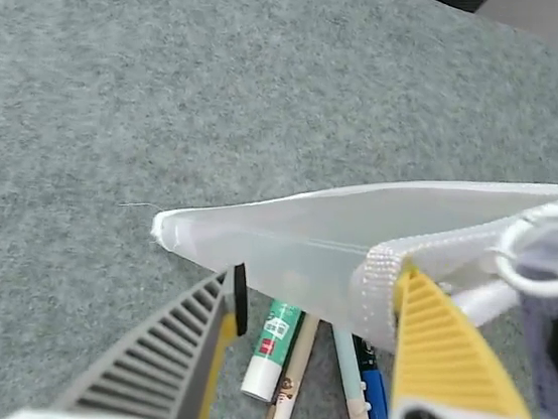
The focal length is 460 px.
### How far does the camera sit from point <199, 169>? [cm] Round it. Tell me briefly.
That's 32 cm.

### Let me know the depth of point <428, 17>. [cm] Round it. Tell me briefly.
I'd estimate 46 cm.

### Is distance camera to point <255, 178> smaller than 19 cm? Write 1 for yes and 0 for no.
0

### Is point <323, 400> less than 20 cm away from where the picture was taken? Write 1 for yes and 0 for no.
0

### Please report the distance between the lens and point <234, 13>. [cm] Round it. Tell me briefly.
Around 38 cm.

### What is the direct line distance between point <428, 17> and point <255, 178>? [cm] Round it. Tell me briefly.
Around 27 cm.

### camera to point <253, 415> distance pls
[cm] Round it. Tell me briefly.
Around 28 cm.

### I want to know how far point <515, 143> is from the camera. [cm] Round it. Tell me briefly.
Estimated at 44 cm.

